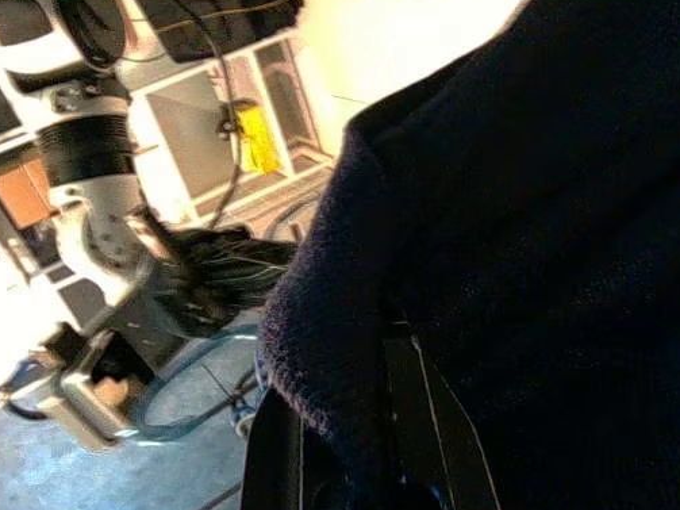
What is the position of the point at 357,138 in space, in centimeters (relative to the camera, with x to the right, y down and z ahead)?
(0.3, -1.9, 8.8)

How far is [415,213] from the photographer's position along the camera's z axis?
0.094 m

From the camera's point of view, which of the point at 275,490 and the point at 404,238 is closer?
the point at 275,490

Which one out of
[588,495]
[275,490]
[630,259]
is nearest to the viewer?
[275,490]

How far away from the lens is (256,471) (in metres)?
0.062

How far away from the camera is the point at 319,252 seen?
0.079 m

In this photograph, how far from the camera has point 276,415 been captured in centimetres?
6.6

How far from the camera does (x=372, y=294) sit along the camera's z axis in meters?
0.078

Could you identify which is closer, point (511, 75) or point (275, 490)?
point (275, 490)

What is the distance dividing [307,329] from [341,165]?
31 mm

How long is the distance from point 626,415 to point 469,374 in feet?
0.086

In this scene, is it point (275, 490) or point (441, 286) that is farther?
point (441, 286)

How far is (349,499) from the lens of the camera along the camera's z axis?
0.205 ft

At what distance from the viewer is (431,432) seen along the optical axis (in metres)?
0.066

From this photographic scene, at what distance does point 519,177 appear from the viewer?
106 millimetres

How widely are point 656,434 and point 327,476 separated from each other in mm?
57

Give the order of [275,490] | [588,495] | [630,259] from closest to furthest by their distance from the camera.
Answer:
[275,490] → [588,495] → [630,259]

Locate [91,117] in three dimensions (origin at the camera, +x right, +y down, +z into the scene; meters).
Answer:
(-0.152, -0.084, 0.321)

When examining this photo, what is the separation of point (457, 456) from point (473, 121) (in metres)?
0.061

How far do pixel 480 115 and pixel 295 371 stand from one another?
2.39 inches

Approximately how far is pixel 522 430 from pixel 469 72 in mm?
64

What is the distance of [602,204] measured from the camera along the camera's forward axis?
4.27 inches

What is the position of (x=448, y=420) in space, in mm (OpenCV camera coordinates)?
(13, 20, 67)
